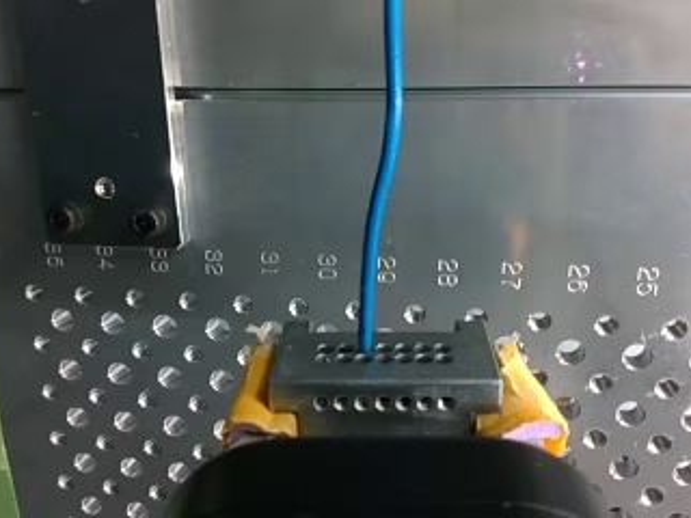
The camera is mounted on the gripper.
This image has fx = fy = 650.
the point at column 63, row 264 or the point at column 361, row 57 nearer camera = point at column 361, row 57
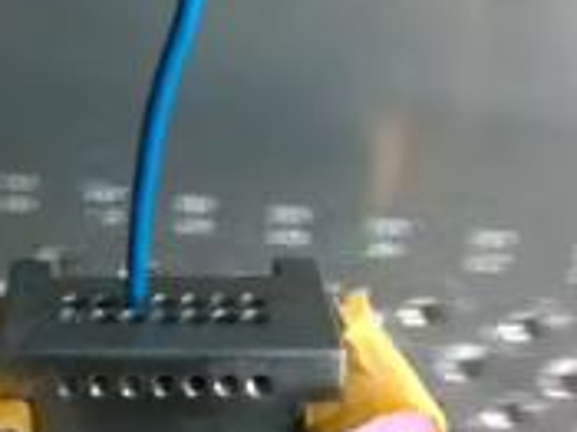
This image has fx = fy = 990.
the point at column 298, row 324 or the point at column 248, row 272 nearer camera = point at column 298, row 324
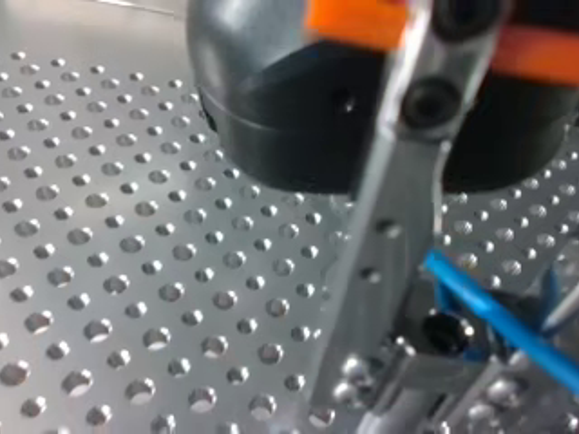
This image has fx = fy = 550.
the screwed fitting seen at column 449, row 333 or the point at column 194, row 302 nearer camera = screwed fitting seen at column 449, row 333
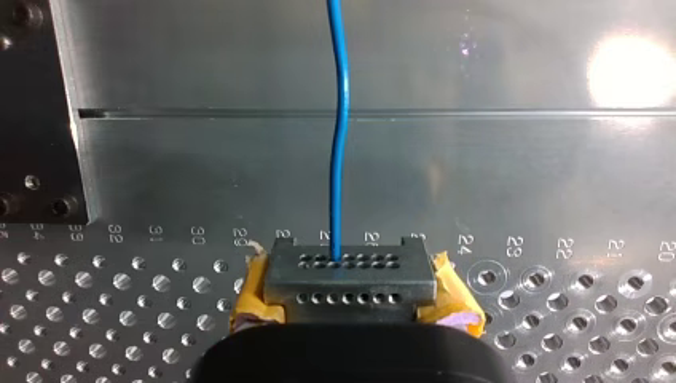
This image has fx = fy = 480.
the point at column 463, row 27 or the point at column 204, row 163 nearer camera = point at column 463, row 27
